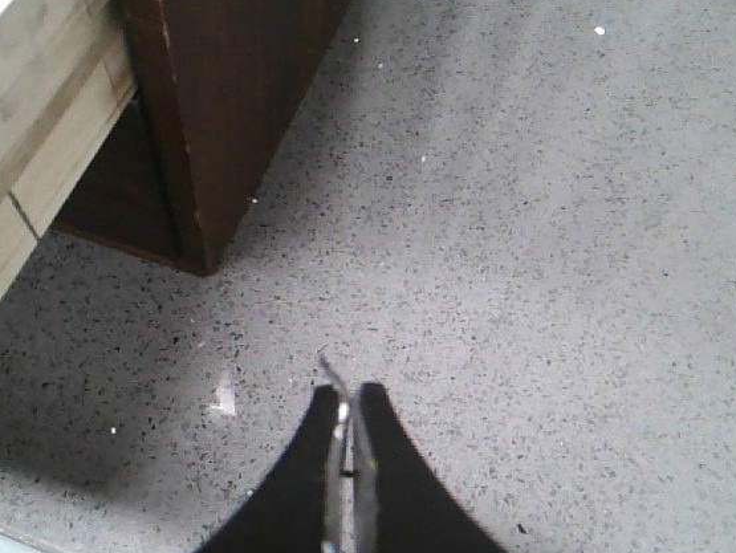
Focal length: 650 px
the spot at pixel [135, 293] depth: 29.4 centimetres
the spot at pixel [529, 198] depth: 34.8 centimetres
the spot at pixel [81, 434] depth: 26.3 centimetres
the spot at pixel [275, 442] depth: 27.0 centimetres
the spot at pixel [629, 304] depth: 32.2 centimetres
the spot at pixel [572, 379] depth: 29.9 centimetres
